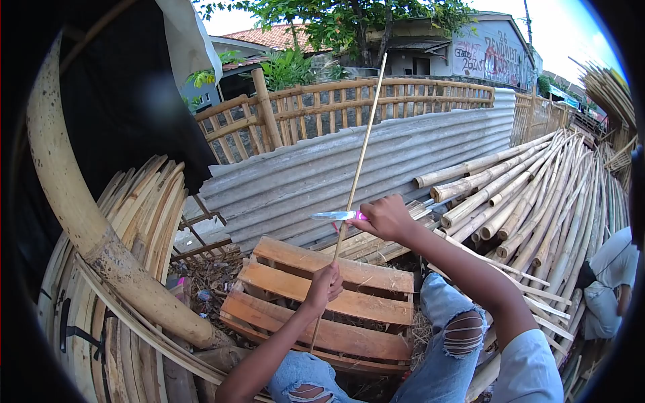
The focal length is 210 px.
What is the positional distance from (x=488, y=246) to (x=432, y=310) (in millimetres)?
687

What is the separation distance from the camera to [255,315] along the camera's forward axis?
500mm

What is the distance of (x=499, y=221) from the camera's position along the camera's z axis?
0.800 metres

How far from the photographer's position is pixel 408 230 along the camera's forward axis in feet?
1.206

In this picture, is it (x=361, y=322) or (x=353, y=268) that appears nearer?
(x=353, y=268)

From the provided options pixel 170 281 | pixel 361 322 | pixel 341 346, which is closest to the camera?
pixel 341 346

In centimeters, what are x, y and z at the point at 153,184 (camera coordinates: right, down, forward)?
(-72.0, -5.4, 60.7)

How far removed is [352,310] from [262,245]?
0.385 m

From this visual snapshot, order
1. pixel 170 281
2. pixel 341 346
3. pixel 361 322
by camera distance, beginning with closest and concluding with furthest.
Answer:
pixel 341 346 < pixel 170 281 < pixel 361 322

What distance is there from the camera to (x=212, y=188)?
2.805ft

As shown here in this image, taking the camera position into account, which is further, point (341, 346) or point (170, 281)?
point (170, 281)

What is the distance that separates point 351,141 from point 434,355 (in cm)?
91.0

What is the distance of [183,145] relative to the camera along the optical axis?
0.766m

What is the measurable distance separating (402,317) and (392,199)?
418mm

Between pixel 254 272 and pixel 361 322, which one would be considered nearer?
pixel 254 272

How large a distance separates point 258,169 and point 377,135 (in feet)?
1.962

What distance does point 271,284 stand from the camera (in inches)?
23.24

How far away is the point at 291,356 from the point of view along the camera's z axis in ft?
1.029

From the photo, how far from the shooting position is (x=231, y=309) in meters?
0.496

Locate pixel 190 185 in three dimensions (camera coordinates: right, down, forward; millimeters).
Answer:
(-761, -69, 934)

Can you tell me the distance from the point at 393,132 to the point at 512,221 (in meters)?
0.820

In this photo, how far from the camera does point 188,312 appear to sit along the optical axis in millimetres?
331

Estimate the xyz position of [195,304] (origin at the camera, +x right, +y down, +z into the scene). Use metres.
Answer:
(-0.849, 0.673, 0.971)
